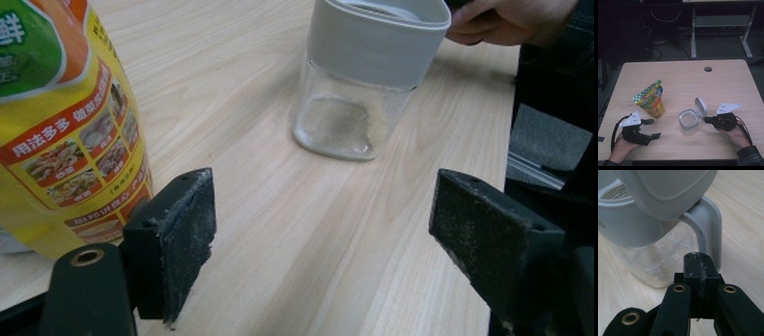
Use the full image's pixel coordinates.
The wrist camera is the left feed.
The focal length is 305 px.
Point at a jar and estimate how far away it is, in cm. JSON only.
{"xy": [358, 90], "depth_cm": 17.6}
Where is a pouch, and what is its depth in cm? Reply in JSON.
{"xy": [66, 117], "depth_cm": 8.9}
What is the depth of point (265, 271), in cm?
16.2
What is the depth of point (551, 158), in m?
1.28
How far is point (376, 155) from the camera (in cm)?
22.5
